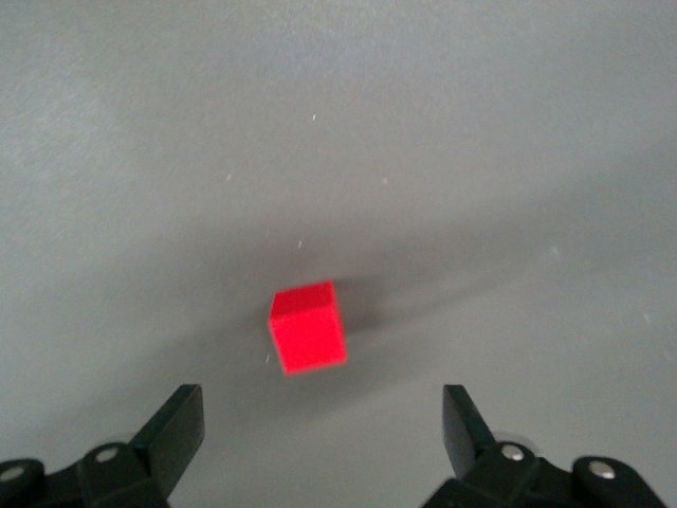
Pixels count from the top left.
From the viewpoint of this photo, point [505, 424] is 292 millimetres away.
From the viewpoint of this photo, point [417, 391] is 277 millimetres away.
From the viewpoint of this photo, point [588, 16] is 207 millimetres away.
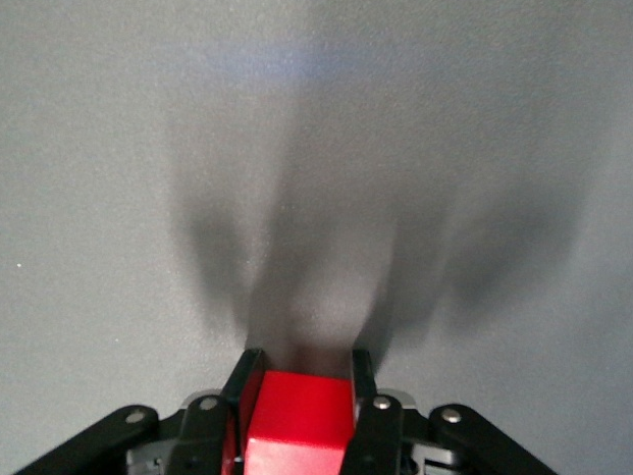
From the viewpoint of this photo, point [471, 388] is 159 millimetres away.
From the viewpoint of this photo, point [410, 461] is 104 millimetres away.
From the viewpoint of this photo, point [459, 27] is 116 millimetres away.
